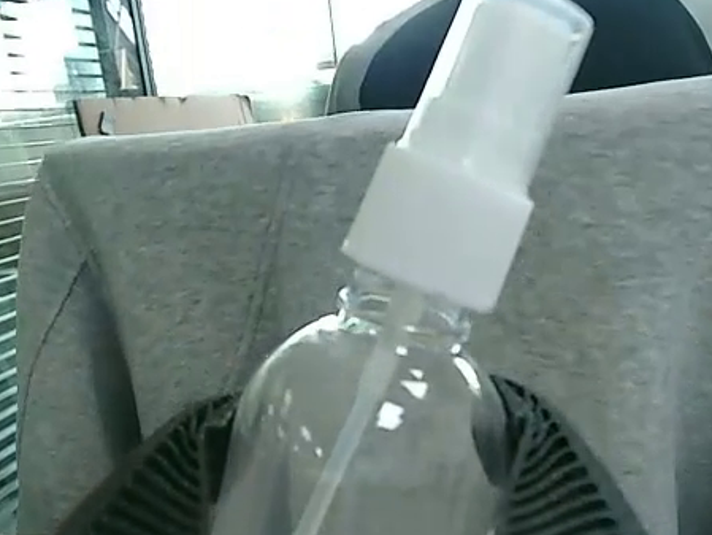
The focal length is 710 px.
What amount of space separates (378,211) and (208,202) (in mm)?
249

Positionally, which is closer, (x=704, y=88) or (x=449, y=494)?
(x=449, y=494)

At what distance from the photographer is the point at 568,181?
0.837 feet

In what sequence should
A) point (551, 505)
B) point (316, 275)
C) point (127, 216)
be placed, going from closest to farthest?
point (551, 505) < point (316, 275) < point (127, 216)

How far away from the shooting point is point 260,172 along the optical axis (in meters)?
0.312

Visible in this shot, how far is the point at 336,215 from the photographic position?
28.9cm

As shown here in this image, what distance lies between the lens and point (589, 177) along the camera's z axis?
25.3 cm

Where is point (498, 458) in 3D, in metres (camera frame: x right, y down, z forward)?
(0.021, 0.028, 0.103)

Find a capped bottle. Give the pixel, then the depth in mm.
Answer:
[354, 488], 98 mm

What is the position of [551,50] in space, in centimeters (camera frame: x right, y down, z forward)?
(2.5, -2.8, 9.2)

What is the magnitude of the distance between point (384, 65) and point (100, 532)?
0.585 m

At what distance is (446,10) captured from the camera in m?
0.626

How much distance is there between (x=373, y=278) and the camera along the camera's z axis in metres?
0.100

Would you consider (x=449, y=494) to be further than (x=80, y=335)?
No

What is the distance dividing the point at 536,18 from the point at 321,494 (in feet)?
0.227

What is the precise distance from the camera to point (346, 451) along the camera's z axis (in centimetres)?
9.8

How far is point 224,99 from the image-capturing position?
4.217 ft

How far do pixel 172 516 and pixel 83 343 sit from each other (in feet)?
1.104
